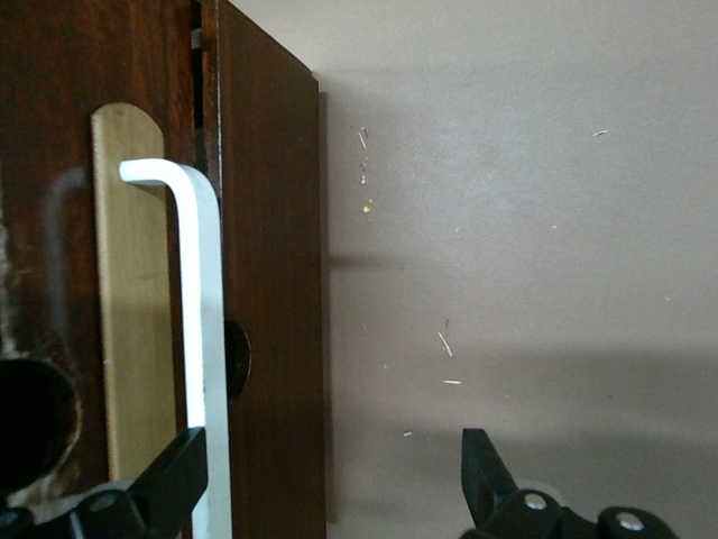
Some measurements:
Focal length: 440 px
Before grasping the white handle @ (198,212), what lateral and vertical alignment move is needed?
Options: right: 5 centimeters, then down: 8 centimeters | left: 5 centimeters, then up: 8 centimeters | left: 5 centimeters, then down: 8 centimeters | right: 5 centimeters, then up: 8 centimeters
left: 5 centimeters, then up: 8 centimeters
